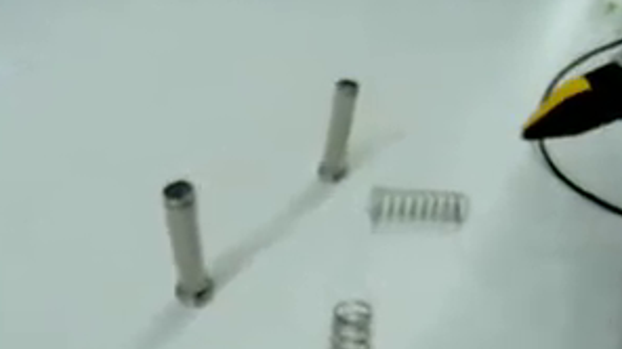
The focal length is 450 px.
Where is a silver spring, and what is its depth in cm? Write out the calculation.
Pixel: (391, 207)
Edges: (370, 205), (467, 208)
Apparent size = √((467 − 370)² + (208 − 205)²) = 97 px
Actual size ≈ 5.5 cm
Depth = focal length × actual size ÷ apparent size = 450 × 5.5 ÷ 97 = 25.5 cm
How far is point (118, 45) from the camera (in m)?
0.340
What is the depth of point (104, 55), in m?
0.325
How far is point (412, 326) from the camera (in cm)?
18.7
